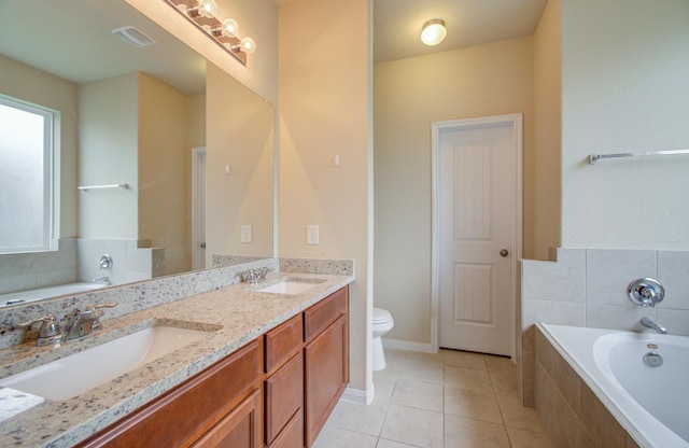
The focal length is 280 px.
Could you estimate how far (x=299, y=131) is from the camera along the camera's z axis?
6.48 ft

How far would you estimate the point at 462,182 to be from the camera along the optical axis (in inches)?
102

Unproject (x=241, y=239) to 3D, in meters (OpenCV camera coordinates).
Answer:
(-0.63, 0.10, 1.71)

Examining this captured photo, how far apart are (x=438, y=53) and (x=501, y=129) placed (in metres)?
0.90

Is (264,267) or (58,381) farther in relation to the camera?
(264,267)

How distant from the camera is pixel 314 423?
4.49ft

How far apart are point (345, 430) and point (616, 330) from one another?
1.70 metres

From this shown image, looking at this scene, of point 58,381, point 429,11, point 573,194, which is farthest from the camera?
point 429,11

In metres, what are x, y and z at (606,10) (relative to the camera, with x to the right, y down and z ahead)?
(1.59, -1.30, 1.71)

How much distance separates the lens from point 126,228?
3.62ft

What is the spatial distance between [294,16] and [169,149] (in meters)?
1.42

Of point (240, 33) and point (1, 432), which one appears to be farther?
point (240, 33)

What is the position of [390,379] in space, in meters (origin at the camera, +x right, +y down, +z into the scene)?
(0.35, 1.18, 2.12)

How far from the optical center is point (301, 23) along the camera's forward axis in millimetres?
1981

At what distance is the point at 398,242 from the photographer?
8.82ft

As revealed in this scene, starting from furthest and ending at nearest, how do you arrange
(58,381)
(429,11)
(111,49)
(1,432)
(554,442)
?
(429,11)
(554,442)
(111,49)
(58,381)
(1,432)

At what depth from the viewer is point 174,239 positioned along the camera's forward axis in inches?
51.8

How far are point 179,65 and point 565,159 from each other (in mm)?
2232

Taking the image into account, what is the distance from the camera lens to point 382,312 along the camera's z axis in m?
2.28

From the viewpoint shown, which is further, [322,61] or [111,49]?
[322,61]

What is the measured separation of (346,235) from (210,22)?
54.2 inches

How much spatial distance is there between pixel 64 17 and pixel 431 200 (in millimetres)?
2436

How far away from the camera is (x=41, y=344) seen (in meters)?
0.76
